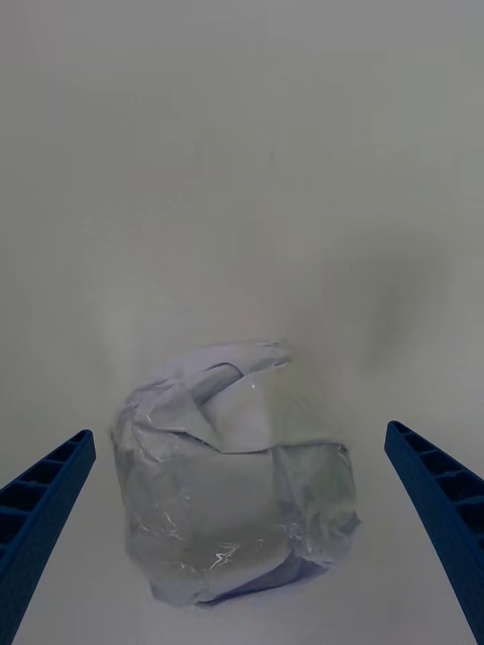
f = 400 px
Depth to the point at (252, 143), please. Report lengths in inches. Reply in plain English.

The camera sees the point at (252, 143) at a depth of 6.4 in.

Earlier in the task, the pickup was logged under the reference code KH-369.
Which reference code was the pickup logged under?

The pickup was logged under the reference code KH-369.

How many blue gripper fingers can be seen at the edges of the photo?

Two blue gripper fingers can be seen.

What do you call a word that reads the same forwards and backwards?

It is called a palindrome.

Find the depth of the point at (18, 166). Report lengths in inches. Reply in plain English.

The z-distance from the camera to the point at (18, 166) is 6.3 in.

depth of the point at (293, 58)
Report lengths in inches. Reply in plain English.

The point at (293, 58) appears at a camera distance of 6.4 in.

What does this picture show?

A wrinkled, whitish, shiny wrapped object lies on a plain pale surface between two dark blue gripper fingers.

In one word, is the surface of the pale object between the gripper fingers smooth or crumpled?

Crumpled

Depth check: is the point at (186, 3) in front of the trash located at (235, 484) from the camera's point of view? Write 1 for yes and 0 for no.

0

